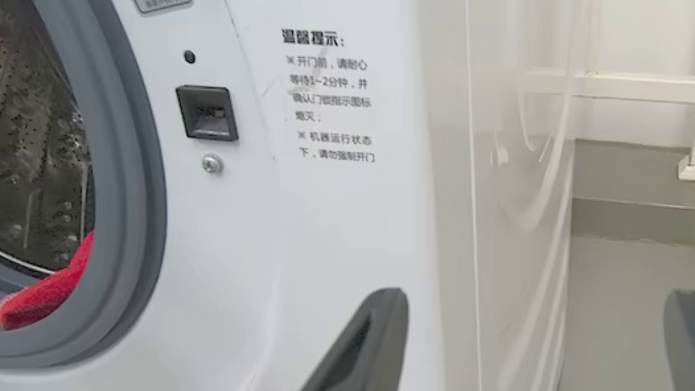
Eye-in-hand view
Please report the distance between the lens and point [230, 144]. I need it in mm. Looks like 295 millimeters.
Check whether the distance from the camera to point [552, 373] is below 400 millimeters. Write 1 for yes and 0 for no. 0
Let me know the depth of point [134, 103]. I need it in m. I'd say 0.31 meters.
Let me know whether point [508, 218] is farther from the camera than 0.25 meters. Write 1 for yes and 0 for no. 1
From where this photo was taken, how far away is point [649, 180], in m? 1.11 meters, roughly.
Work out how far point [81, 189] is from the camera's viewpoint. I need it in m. Approximately 0.75 meters.
